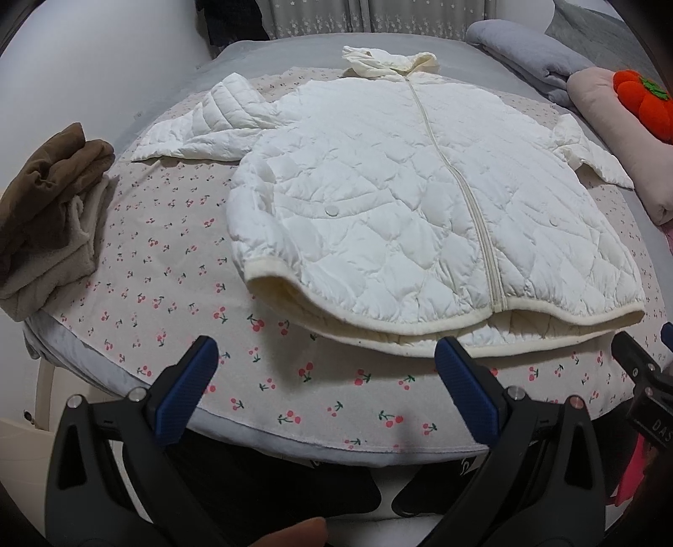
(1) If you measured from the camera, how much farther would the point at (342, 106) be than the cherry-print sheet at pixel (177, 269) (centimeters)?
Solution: 11.3
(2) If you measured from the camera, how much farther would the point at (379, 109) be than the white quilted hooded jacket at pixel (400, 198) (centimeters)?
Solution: 12.1
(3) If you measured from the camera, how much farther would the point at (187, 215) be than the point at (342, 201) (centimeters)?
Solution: 5.0
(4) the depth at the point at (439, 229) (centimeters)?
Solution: 22.0
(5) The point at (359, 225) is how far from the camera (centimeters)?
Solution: 23.5
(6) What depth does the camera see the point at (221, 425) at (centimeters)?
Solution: 18.3
